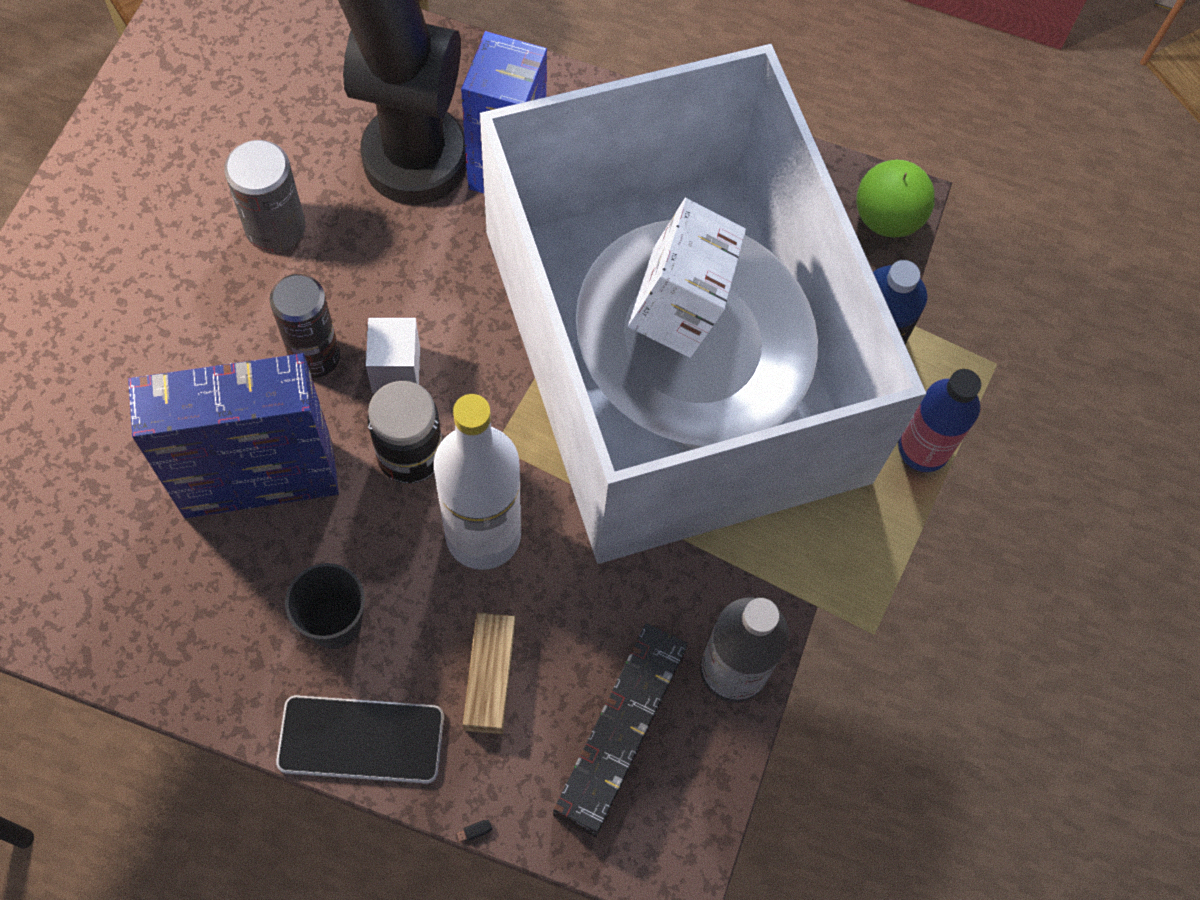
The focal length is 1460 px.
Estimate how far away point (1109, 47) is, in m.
2.80
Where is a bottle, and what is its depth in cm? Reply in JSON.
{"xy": [941, 421], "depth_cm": 141.2}
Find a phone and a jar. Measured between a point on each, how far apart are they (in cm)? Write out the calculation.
Phone: at (360, 739), depth ≈ 137.6 cm
Jar: at (404, 431), depth ≈ 138.7 cm
Difference in the image plane ≈ 29.4 cm
Depth difference = 138.7 - 137.6 = 1.1 cm
Total distance = √(difference in the image plane² + depth difference²) = √(29.4² + 1.1²) = 29.4 cm
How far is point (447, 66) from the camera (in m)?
1.46
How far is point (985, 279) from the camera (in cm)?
258.7
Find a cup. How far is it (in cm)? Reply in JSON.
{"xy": [326, 604], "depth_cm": 142.9}
